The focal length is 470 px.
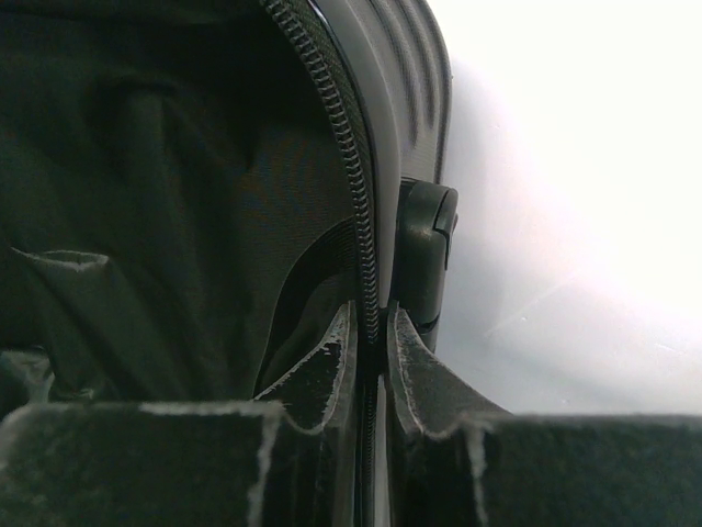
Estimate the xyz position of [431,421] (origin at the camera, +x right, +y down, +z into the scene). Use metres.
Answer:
(0.011, 0.022, 0.066)

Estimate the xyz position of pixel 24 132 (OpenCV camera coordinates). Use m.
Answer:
(-0.179, -0.072, 0.268)

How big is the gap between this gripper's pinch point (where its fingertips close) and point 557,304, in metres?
0.14

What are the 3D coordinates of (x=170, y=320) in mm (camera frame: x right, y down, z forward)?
(-112, 35, 302)

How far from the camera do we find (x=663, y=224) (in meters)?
0.22

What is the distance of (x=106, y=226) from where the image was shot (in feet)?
0.94

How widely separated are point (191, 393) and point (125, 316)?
0.215 ft

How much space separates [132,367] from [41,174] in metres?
0.13

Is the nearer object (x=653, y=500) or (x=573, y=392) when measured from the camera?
(x=653, y=500)

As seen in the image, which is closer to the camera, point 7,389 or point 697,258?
point 697,258

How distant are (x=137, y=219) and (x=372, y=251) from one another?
0.21 meters

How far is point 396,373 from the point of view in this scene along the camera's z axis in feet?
0.30

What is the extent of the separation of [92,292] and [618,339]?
1.019ft

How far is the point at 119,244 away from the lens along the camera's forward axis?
29.1cm

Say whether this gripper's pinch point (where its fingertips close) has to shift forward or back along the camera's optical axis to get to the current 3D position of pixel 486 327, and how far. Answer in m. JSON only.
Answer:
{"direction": "forward", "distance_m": 0.121}

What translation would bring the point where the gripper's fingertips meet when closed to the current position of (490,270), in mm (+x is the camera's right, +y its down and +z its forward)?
(72, -13, 113)

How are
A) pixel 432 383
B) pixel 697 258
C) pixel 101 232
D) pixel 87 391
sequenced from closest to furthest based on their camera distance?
pixel 432 383 < pixel 697 258 < pixel 101 232 < pixel 87 391

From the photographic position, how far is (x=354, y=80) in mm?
97

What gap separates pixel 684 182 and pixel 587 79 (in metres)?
0.07

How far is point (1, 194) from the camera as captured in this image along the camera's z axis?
0.946ft

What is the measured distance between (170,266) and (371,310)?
0.659 ft

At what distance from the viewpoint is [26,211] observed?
0.961 ft

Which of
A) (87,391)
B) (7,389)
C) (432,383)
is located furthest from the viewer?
(7,389)

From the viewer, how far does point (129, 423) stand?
0.03 m

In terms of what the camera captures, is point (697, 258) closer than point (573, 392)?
Yes

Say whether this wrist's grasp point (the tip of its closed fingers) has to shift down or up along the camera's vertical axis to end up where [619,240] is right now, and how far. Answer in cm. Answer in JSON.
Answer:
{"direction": "up", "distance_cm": 2.8}

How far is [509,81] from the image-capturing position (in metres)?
0.24
